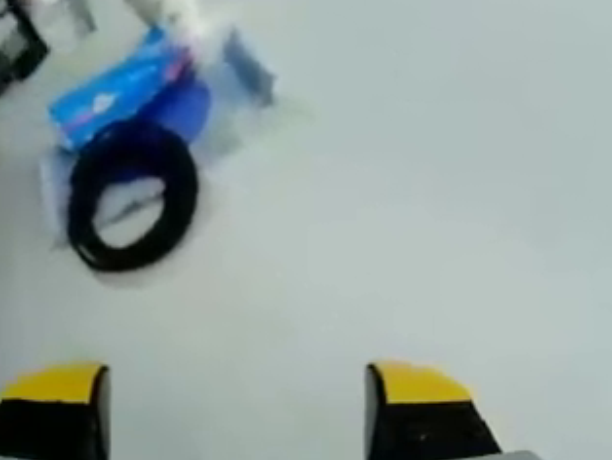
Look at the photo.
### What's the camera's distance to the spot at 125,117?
26.9 cm

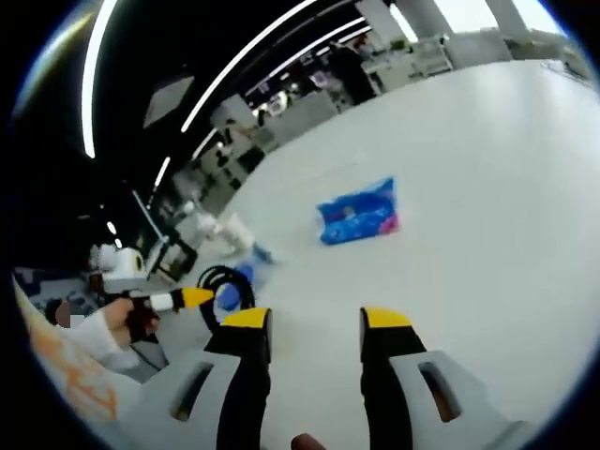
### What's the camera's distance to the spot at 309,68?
256.8 cm

